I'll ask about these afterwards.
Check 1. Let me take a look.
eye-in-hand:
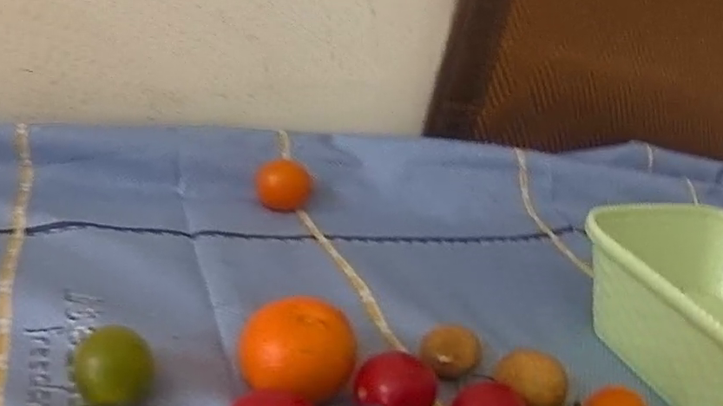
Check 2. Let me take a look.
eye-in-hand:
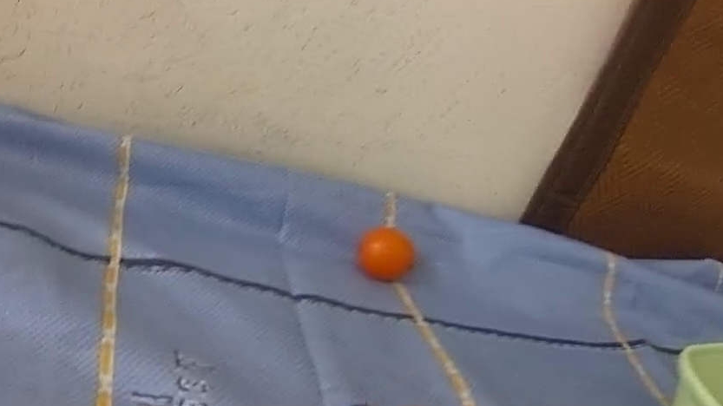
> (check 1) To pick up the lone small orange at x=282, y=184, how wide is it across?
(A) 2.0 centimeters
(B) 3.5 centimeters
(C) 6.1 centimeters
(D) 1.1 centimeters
(B)
